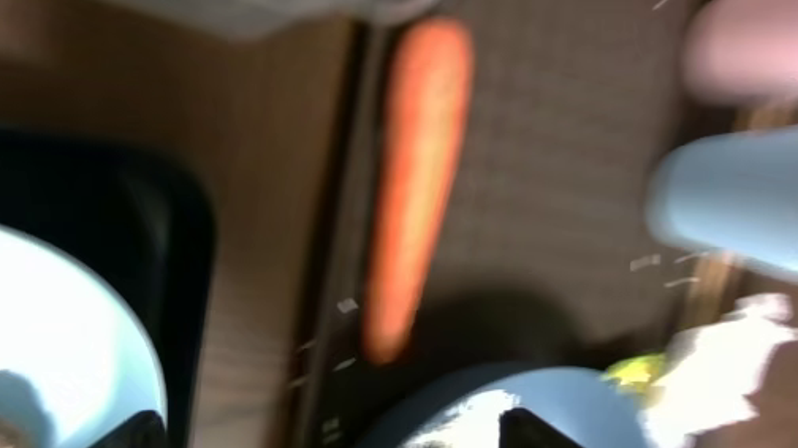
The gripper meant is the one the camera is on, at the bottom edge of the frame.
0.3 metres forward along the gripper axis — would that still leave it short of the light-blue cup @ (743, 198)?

no

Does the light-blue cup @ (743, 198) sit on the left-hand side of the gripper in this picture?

no

